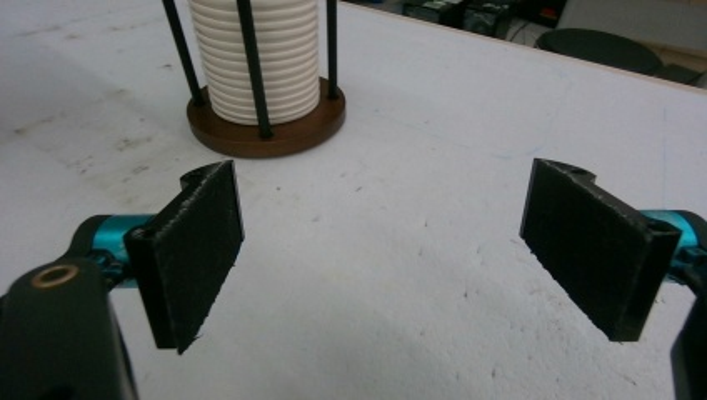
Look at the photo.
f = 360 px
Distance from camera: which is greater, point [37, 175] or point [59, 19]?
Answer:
point [59, 19]
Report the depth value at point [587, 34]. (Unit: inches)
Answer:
40.2 in
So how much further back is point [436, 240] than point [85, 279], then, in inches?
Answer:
4.6 in
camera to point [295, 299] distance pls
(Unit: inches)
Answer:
6.0 in
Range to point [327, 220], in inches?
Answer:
7.3 in
